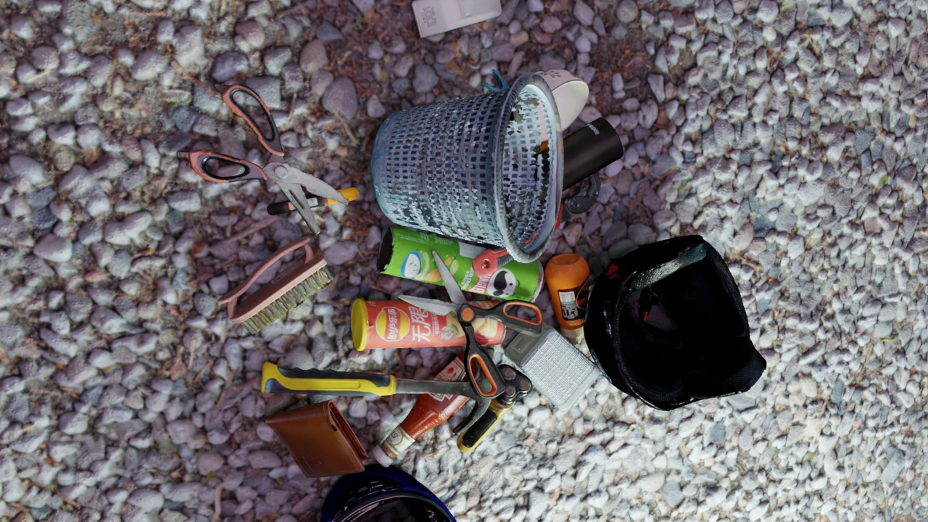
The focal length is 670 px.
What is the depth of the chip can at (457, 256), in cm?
95.5
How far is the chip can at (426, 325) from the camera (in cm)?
95.6
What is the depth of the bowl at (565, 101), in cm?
93.9
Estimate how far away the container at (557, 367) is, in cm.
102.8
